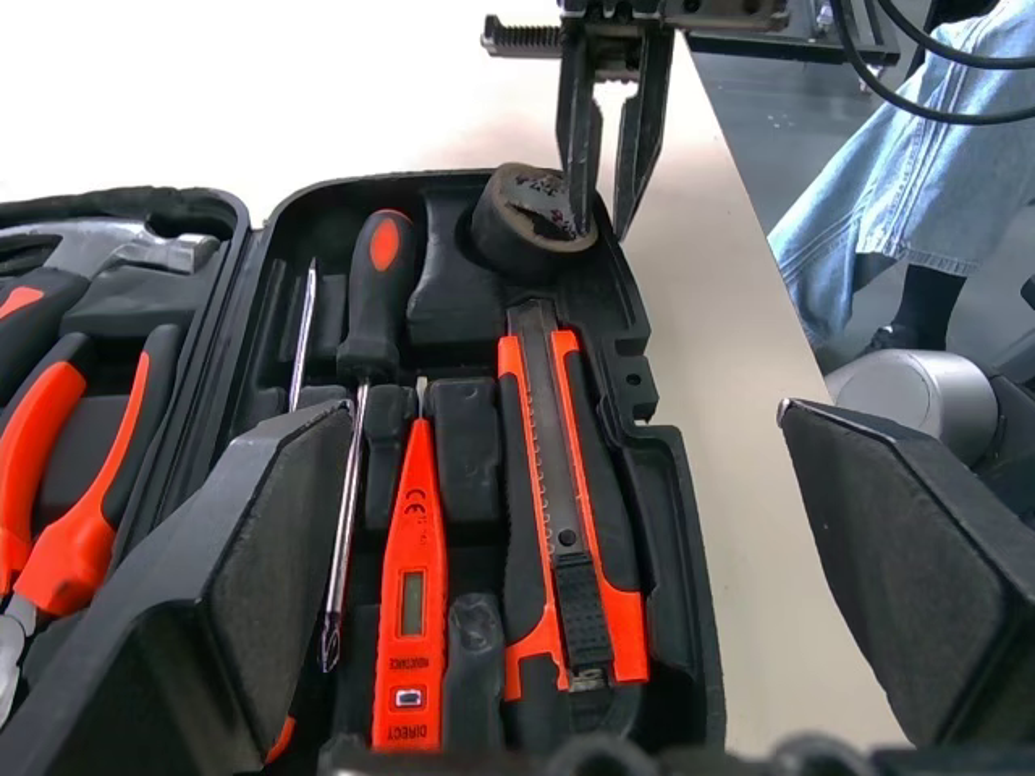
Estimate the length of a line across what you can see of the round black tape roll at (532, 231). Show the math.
Physical size ≈ 4.4 cm
Edge pixels: (492, 179), (561, 270)
Size in pixels = sqrt((561 - 492)^2 + (270 - 179)^2) = 114 px
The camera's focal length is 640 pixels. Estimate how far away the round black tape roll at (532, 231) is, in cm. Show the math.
Depth = focal length * physical size / size in pixels = 640 * 4.4 / 114 = 24.7 cm
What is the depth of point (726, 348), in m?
0.249
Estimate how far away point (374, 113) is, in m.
0.358
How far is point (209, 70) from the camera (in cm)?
39.6
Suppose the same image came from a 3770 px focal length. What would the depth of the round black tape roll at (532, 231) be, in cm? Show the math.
Depth = focal length * physical size / size in pixels = 3770 * 4.4 / 114 = 145.5 cm
